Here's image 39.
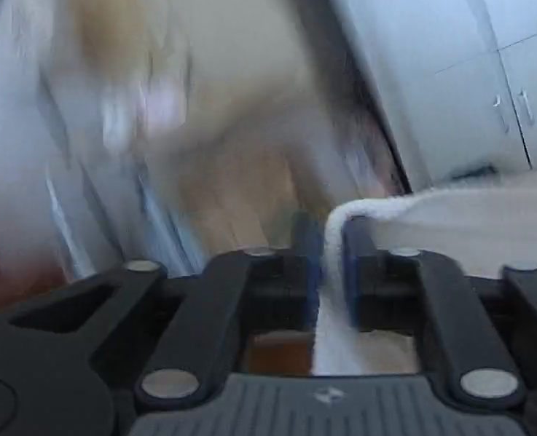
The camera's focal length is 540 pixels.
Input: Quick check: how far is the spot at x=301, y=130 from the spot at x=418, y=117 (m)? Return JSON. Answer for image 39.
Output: {"estimate_m": 0.38}
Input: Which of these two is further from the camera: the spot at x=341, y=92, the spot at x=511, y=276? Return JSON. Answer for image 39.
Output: {"estimate": "spot at x=341, y=92"}
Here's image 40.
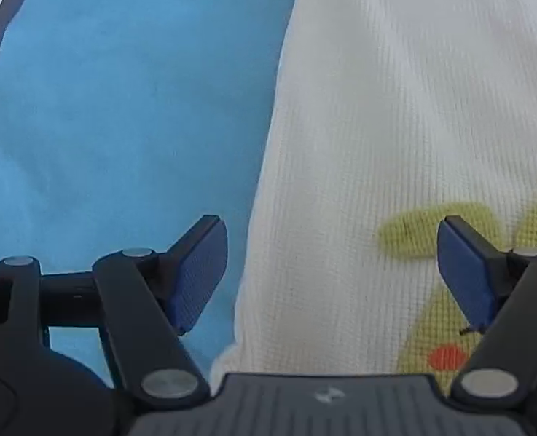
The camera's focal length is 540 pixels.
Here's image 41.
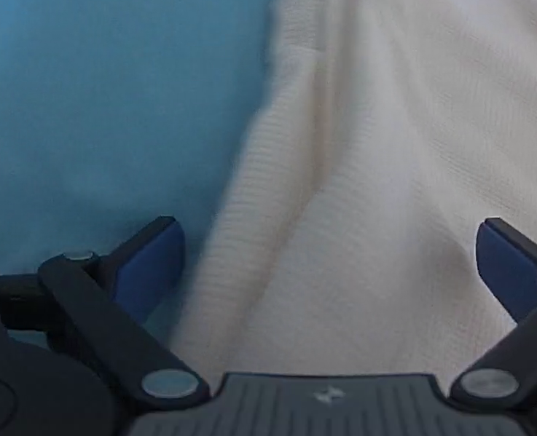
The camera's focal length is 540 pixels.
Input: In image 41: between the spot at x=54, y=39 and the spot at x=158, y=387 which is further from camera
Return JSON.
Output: {"estimate": "spot at x=54, y=39"}
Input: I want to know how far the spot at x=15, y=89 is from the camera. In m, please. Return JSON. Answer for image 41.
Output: {"estimate_m": 0.14}
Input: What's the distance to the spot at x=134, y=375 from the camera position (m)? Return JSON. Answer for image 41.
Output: {"estimate_m": 0.07}
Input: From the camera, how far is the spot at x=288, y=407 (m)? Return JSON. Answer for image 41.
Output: {"estimate_m": 0.06}
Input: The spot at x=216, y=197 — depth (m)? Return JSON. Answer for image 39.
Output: {"estimate_m": 1.27}
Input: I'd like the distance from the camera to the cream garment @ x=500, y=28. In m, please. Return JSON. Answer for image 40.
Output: {"estimate_m": 0.23}
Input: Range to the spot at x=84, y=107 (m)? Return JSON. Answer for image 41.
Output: {"estimate_m": 0.15}
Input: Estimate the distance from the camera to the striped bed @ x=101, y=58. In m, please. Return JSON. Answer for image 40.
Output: {"estimate_m": 0.30}
